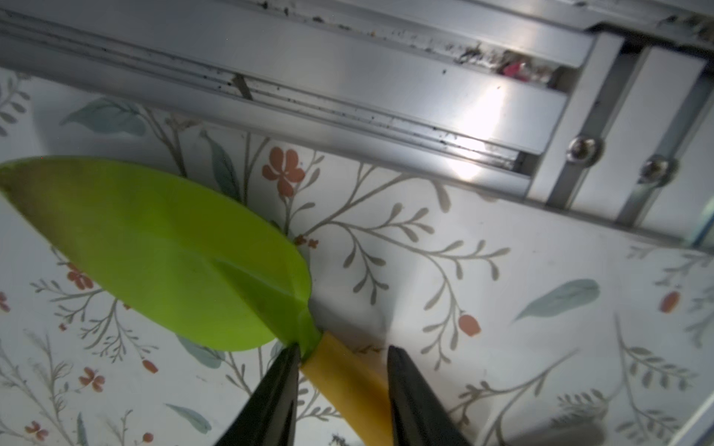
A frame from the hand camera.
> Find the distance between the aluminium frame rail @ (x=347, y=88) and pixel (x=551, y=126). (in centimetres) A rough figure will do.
8 centimetres
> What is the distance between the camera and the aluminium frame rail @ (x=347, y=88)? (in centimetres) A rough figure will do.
It's roughly 9 centimetres from the lens.
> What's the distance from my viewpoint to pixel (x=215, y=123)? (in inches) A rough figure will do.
I'd say 3 inches.
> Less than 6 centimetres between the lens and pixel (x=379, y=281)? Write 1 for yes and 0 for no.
0
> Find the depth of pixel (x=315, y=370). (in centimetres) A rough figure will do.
Maybe 9 centimetres.
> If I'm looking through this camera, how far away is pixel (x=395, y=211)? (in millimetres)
I'd say 92 millimetres.
